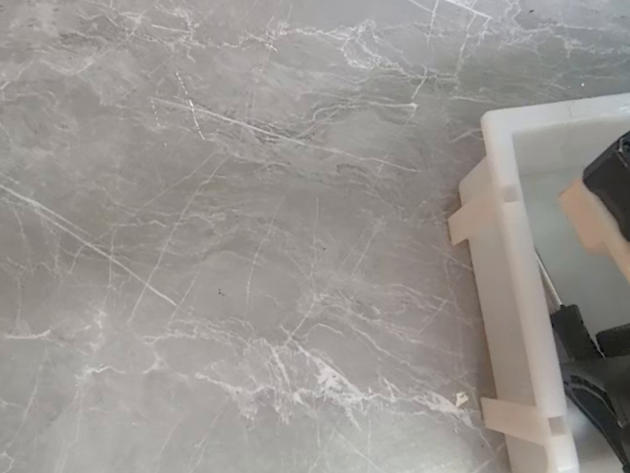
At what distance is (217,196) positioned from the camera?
0.324 m

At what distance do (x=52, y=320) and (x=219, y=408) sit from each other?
9.7 cm

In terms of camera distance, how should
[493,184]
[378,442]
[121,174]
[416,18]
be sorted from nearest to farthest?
[493,184] → [378,442] → [121,174] → [416,18]

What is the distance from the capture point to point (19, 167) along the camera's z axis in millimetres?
323

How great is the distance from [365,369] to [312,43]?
0.571 feet

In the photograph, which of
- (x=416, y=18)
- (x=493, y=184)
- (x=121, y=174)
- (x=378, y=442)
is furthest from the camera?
(x=416, y=18)

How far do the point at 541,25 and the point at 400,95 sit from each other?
0.094 metres

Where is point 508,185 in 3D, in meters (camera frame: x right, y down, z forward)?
(0.081, -0.020, 0.251)

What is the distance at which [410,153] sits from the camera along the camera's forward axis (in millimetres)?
333

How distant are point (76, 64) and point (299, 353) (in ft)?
0.642

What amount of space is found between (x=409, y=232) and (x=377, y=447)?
0.350 ft

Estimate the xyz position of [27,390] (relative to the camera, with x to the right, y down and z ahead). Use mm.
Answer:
(-146, 73, 302)

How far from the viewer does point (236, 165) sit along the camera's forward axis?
32.8 centimetres

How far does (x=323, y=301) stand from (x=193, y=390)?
80mm

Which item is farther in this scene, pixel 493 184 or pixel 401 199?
pixel 401 199

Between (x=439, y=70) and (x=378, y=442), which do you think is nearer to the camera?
(x=378, y=442)

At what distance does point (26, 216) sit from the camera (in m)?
0.318

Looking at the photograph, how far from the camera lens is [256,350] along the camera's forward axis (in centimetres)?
31.0

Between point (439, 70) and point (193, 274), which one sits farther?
point (439, 70)

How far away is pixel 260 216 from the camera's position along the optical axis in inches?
12.73

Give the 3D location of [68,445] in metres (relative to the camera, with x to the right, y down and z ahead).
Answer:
(-0.124, 0.098, 0.298)

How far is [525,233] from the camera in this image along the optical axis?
24.6cm

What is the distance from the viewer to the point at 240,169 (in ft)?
1.075
